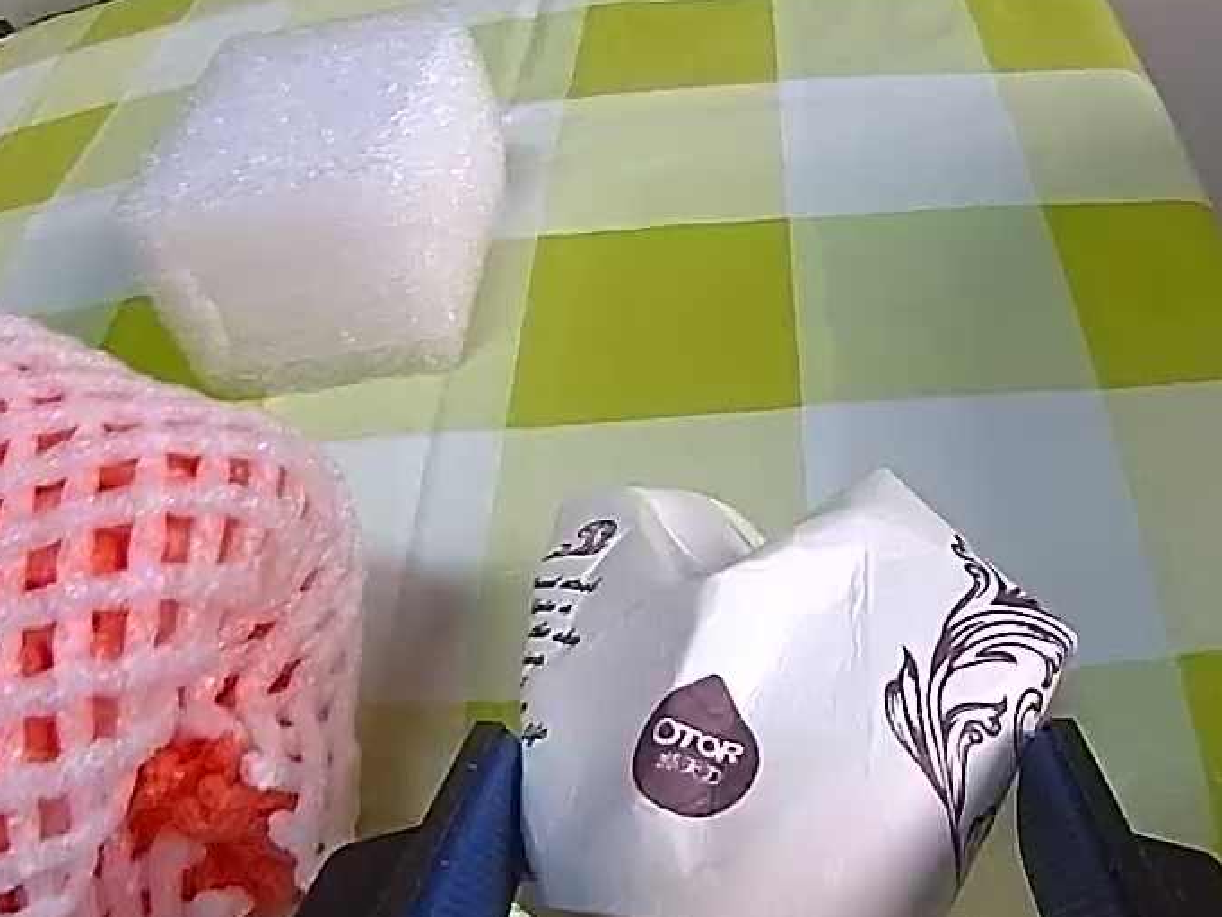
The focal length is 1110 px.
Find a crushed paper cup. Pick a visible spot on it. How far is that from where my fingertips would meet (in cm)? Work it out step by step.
Where the fingertips would meet: pixel (780, 786), depth ≈ 12.9 cm
Crushed paper cup: pixel (768, 738), depth ≈ 10.9 cm
Ahead = object depth − fingertip depth = 10.9 − 12.9 = -2.0 cm
Right of the fingertips ≈ -0.1 cm
Down from the fingertips ≈ -1.1 cm
Straight-line distance = √(ahead² + right² + down²) = √((-2.0)² + (-0.1)² + (-1.1)²) = 2.3 cm
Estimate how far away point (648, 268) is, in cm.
23.1
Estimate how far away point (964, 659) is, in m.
0.12
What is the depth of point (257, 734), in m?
0.12
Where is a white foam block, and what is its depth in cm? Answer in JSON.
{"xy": [311, 219], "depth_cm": 18.4}
